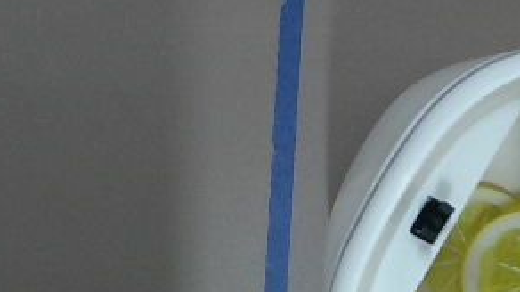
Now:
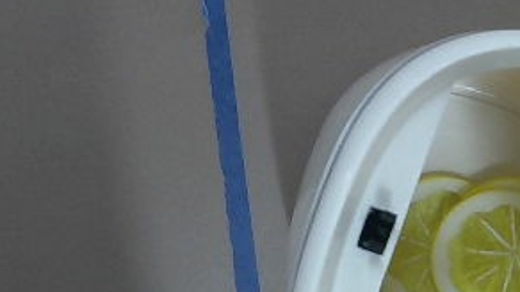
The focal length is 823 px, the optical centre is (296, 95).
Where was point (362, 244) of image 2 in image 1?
[414, 231]
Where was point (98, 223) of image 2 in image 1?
[146, 172]
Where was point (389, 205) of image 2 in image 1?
[447, 198]
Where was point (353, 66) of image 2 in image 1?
[419, 65]
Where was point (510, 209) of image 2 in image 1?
out of view
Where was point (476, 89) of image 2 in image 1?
out of view
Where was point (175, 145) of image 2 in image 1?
[232, 110]
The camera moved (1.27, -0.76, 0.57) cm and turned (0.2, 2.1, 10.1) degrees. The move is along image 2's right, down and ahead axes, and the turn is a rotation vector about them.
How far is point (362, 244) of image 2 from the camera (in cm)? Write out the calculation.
Same point in image 1: (414, 231)
Lens distortion: small
With the camera's turn undone = (414, 231) rotated by (-0.2, -2.1, -10.1) degrees = (406, 213)
Disparity in x = 406 − 362 = 44 px
Pixels from centre = 406 − 296 = 110 px
Depth = (focal length × move right − pixels from centre × move ahead) / disparity = (823 × 1.27 − 110 × 0.57) / 44 = (1045.21 − 62.7) / 44 = 982.51 / 44 = 22.3 cm
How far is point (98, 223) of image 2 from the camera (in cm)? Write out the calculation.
Same point in image 1: (146, 172)
Lens distortion: small
With the camera's turn undone = (146, 172) rotated by (-0.2, -2.1, -10.1) degrees = (131, 203)
Disparity in x = 131 − 98 = 33 px
Pixels from centre = 131 − 296 = -165 px
Depth = (focal length × move right − pixels from centre × move ahead) / disparity = (823 × 1.27 − (-165) × 0.57) / 33 = (1045.21 − (-94.05)) / 33 = 1139.26 / 33 = 34.5 cm
